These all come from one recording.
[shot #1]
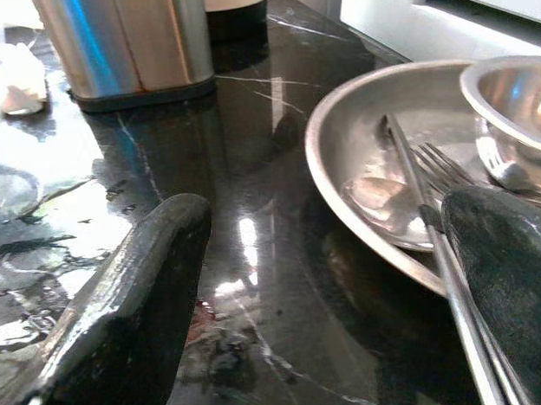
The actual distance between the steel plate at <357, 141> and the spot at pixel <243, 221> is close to 79 millimetres.
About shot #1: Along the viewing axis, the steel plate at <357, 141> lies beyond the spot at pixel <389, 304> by 54 millimetres.
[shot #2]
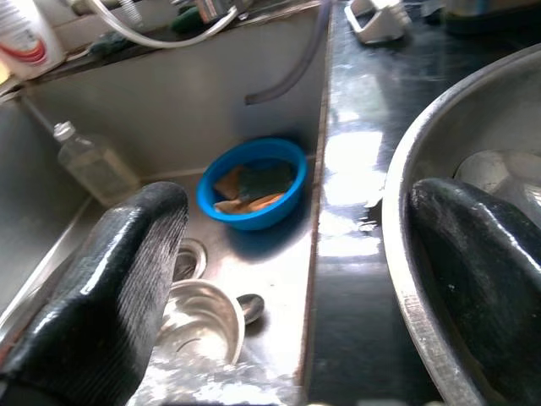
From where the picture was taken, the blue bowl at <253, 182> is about 516 millimetres away.
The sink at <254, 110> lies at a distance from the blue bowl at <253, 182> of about 108 millimetres.
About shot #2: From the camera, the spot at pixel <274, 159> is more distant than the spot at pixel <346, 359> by 417 millimetres.
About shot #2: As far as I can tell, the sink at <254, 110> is 481 millimetres from the camera.
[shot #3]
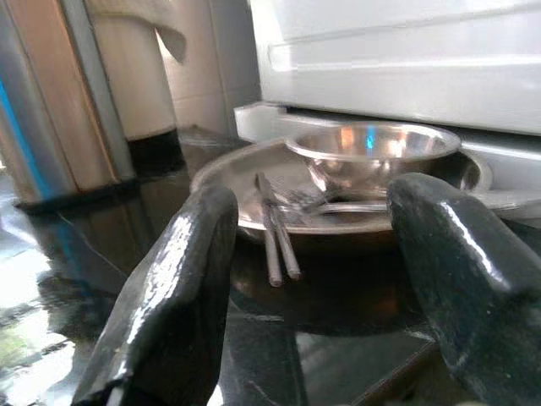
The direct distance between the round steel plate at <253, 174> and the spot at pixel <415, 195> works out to 212 millimetres.
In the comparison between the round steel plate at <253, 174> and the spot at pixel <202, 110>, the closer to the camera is the round steel plate at <253, 174>.
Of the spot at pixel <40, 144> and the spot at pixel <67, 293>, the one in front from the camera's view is the spot at pixel <67, 293>.
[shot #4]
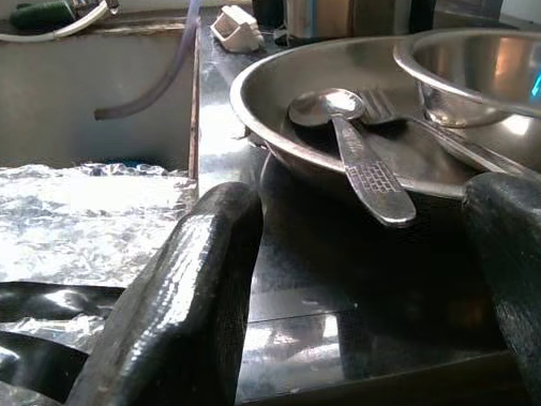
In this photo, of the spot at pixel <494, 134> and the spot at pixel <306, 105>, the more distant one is the spot at pixel <306, 105>.
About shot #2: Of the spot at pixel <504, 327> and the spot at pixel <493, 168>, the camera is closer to the spot at pixel <504, 327>.
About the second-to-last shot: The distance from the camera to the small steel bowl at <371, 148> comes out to 279 millimetres.
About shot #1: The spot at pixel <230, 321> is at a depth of 136 millimetres.
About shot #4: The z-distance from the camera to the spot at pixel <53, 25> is 479 millimetres.
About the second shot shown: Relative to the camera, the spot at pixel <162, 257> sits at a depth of 75 millimetres.
